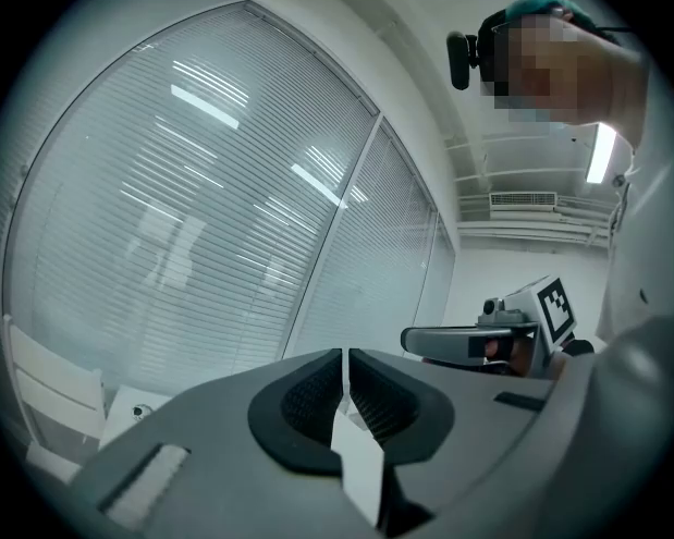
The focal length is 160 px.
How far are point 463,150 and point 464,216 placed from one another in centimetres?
111.4

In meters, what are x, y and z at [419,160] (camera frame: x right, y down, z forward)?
(0.727, -0.968, 1.203)

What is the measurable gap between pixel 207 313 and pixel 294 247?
0.357 meters

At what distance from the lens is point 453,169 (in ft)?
6.406

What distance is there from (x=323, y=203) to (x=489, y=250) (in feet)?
9.202

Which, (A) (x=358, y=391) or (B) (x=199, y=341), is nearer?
(A) (x=358, y=391)

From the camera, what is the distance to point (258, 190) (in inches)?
18.61

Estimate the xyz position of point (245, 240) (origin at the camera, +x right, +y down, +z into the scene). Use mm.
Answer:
(-285, -92, 472)

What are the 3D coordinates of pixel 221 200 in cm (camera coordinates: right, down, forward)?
(-34.0, -20.2, 40.8)

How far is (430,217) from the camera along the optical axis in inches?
55.26

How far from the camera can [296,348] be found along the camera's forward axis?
61.2 centimetres

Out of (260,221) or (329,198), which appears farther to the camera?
(329,198)

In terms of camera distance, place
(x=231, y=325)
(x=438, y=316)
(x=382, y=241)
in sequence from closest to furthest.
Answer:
(x=231, y=325) → (x=382, y=241) → (x=438, y=316)

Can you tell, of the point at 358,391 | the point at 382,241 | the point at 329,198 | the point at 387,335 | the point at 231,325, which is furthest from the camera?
the point at 387,335

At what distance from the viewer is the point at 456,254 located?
85.97 inches

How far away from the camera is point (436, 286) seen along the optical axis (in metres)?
1.606

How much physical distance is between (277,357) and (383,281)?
686mm

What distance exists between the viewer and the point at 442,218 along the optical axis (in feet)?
5.309

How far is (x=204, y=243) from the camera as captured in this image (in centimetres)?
39.4

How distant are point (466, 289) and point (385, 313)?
1.864 metres

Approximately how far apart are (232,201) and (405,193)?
107.6cm

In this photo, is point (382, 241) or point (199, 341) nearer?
point (199, 341)

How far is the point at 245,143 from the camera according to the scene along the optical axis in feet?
1.359
